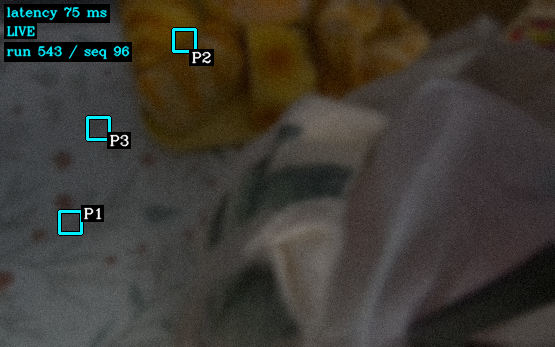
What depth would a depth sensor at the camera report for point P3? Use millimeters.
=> 356 millimeters
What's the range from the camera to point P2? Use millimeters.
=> 383 millimeters
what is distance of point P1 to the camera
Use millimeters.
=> 311 millimeters
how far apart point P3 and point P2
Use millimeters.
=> 120 millimeters
